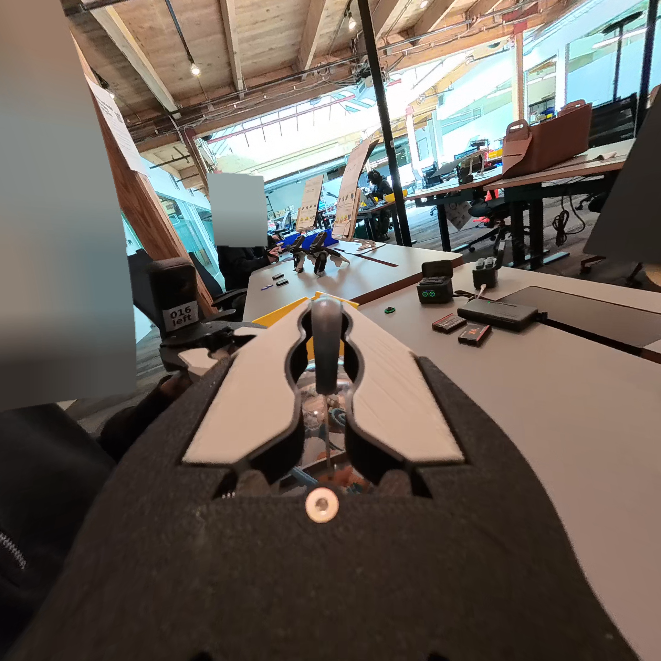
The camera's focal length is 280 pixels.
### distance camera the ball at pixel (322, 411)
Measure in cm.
Roughly 37.4 cm.

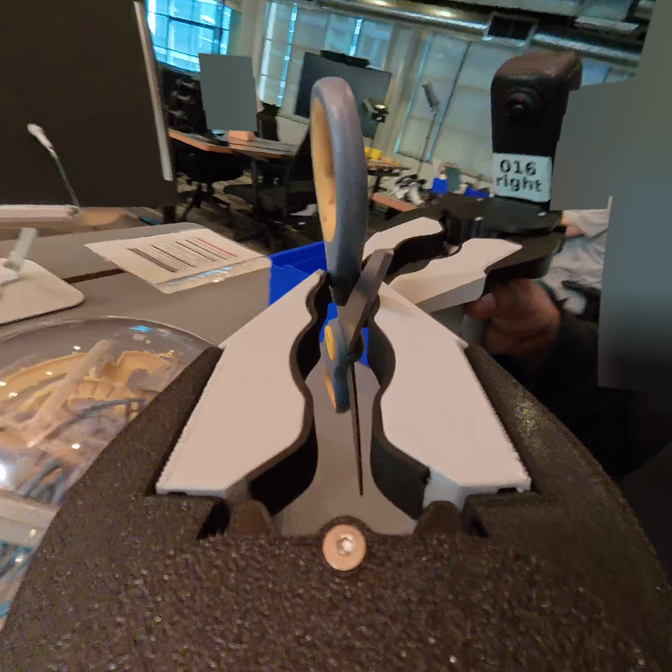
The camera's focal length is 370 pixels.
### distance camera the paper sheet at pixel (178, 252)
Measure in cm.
Roughly 73.4 cm.

